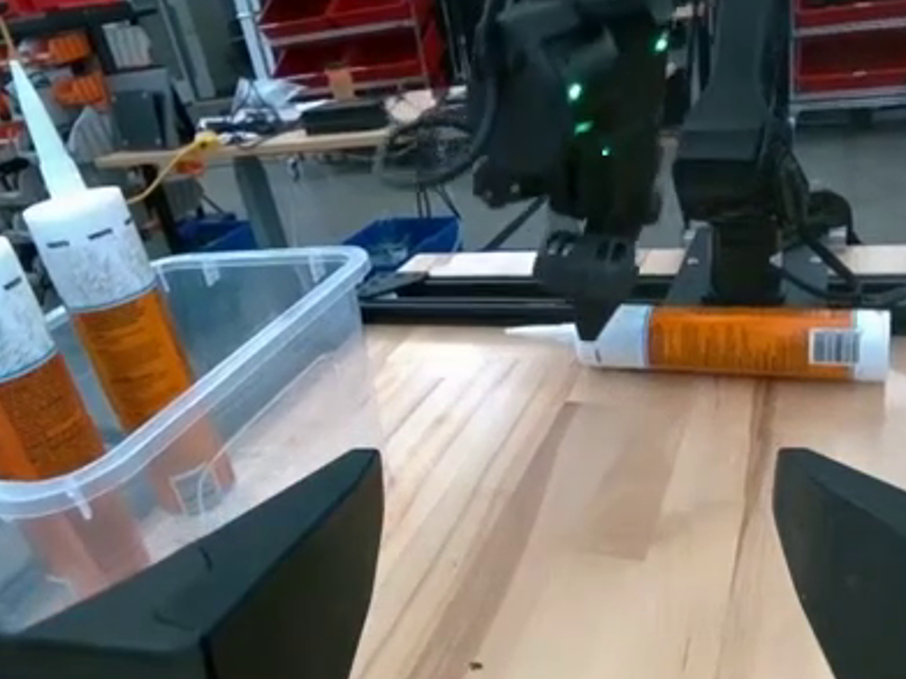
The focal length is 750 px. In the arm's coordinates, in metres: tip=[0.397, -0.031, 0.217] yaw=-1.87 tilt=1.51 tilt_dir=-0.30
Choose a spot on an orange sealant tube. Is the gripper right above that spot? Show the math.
Orange sealant tube: pixel (79, 223)
Going straight down, the gripper lands: below the picture
Error right in the picture ≈ -0.233 m
Error up in the picture ≈ 0.282 m
Picture right, in the arm's axes = (cos(yaw), sin(yaw)) = (cos(-1.87), sin(-1.87)) = (-0.295, -0.956)
Picture up, in the arm's axes = (-sin(yaw), cos(yaw)) = (0.956, -0.295)
Move = error right × picture right + error up × picture up = -0.233 × (-0.295, -0.956) + 0.282 × (0.956, -0.295) = (0.338, 0.140) m
New position = tip + move = (0.397, -0.031) + (0.338, 0.140) = (0.735, 0.109) m
Distance to move = √(0.338² + 0.140²) = 0.366 m
Lined up (within 0.02 m)? 0.366 ≥ 0.02, so no
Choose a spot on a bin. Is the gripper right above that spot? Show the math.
Bin: pixel (295, 397)
Going straight down, the gripper lands: below the picture
Error right in the picture ≈ -0.138 m
Error up in the picture ≈ 0.262 m
Picture right, in the arm's axes = (cos(yaw), sin(yaw)) = (cos(-1.87), sin(-1.87)) = (-0.295, -0.956)
Picture up, in the arm's axes = (-sin(yaw), cos(yaw)) = (0.956, -0.295)
Move = error right × picture right + error up × picture up = -0.138 × (-0.295, -0.956) + 0.262 × (0.956, -0.295) = (0.291, 0.055) m
New position = tip + move = (0.397, -0.031) + (0.291, 0.055) = (0.688, 0.024) m
Distance to move = √(0.291² + 0.055²) = 0.296 m
Lined up (within 0.02 m)? 0.296 ≥ 0.02, so no
